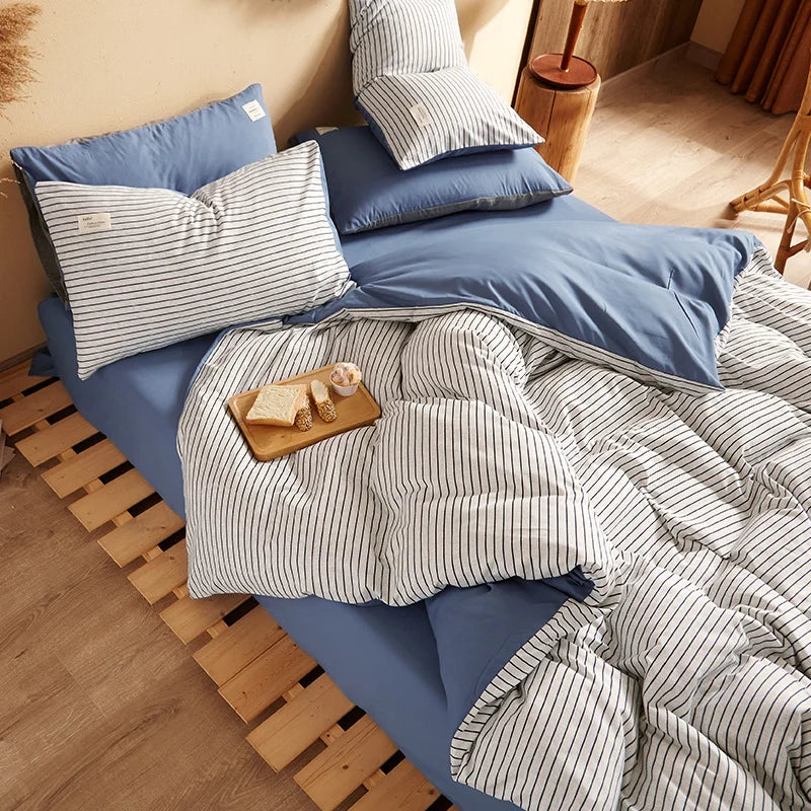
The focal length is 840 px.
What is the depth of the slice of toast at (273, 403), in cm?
172.2
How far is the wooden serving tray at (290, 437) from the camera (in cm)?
173.6
